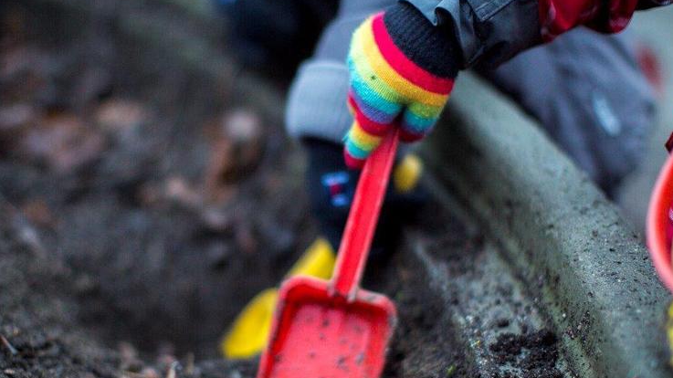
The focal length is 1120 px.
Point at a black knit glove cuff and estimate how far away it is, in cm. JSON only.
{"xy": [423, 40], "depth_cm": 65.7}
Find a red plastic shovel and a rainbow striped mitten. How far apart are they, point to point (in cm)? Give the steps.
Red plastic shovel: pixel (329, 331), depth ~ 76.0 cm
Rainbow striped mitten: pixel (398, 79), depth ~ 66.5 cm
Gap in the image plane ~ 16.3 cm
Depth gap = 76.0 - 66.5 = 9.5 cm
Total distance = sqrt(gap in the image plane**2 + depth gap**2) = sqrt(16.3**2 + 9.5**2) = 18.9 cm
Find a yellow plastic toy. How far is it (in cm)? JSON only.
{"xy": [307, 265], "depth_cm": 89.3}
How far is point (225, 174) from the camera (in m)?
1.067
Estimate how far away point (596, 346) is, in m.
0.616
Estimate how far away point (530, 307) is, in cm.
69.1
